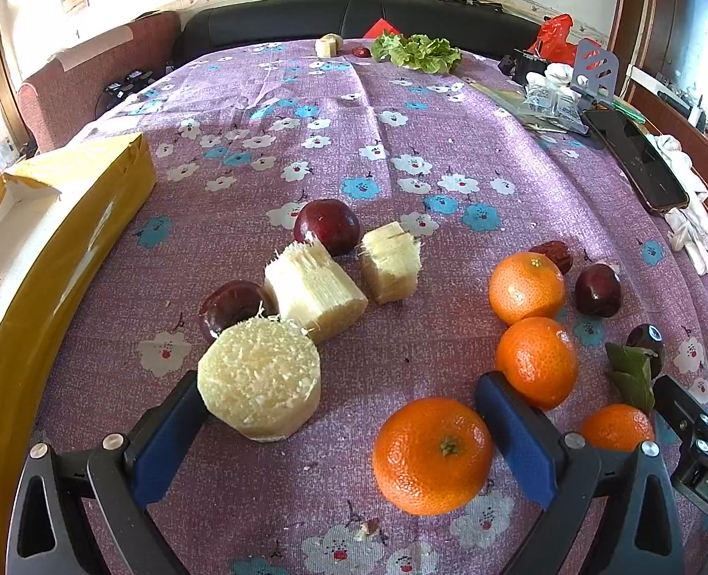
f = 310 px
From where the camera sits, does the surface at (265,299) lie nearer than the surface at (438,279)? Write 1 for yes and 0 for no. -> 1
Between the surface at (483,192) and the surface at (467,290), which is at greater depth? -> the surface at (483,192)
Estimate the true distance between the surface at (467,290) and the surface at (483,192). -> 0.082m
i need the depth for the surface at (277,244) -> 0.153m
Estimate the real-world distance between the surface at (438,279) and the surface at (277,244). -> 0.081m
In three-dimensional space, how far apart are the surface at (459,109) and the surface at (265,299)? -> 0.273m
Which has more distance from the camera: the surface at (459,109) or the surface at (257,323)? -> the surface at (459,109)
